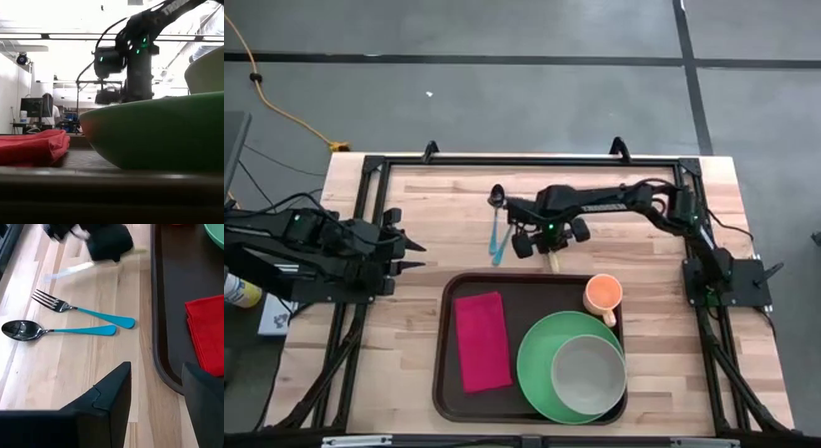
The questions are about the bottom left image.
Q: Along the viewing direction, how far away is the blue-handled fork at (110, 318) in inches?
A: ~13.7 in
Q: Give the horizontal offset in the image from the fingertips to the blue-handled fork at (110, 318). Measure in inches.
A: left by 2.5 in
